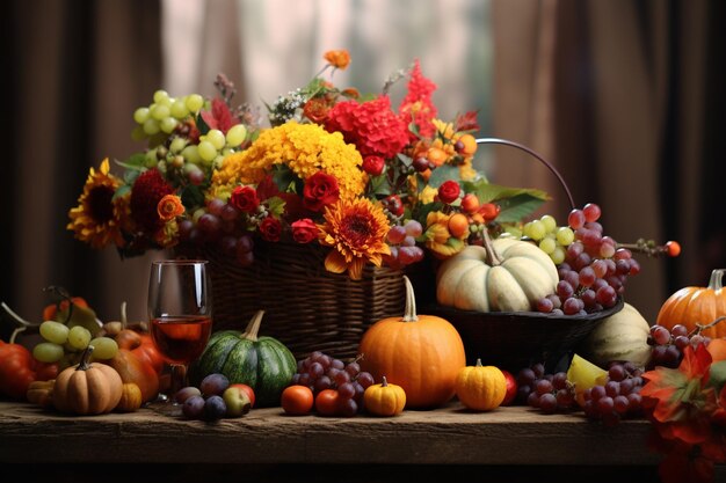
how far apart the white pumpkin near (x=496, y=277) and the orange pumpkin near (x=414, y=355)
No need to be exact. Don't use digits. Sixteen centimetres
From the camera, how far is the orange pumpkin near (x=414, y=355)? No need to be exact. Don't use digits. One hundred seventy-eight centimetres
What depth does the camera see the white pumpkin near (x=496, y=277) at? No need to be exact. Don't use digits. One hundred eighty-three centimetres
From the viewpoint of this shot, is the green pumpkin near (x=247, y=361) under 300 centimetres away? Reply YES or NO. YES
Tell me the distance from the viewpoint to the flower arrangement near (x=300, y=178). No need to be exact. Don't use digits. One hundred eighty-four centimetres
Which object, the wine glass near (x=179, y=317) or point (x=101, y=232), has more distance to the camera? Point (x=101, y=232)
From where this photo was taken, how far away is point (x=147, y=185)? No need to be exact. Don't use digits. One hundred ninety centimetres
